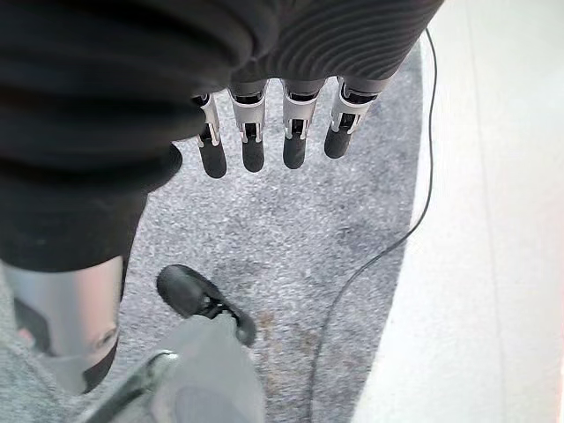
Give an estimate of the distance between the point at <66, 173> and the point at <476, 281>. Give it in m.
About 0.711 meters
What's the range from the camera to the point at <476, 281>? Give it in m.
About 0.575 meters
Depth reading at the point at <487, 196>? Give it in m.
About 0.635 meters
